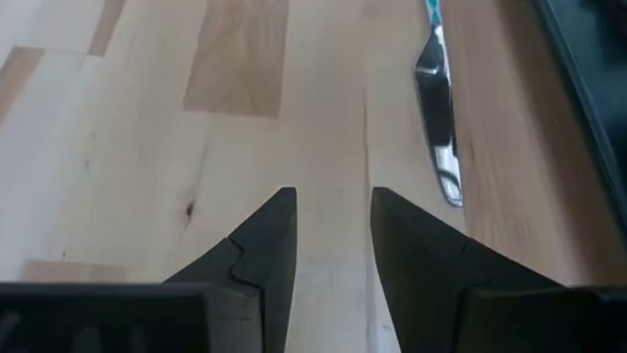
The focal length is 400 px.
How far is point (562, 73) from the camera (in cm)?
20.9
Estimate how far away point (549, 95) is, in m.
0.222
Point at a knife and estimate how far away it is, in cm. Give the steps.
Location: (433, 69)
Edges: (417, 59), (447, 56)
Span in pixels = √((447 − 417)² + (59 − 56)²) = 30 px
Actual span ≈ 1.8 cm
Distance from the camera = focal length × actual span ÷ span in pixels = 400 × 1.8 ÷ 30 = 24.0 cm
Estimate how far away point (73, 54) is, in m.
0.194
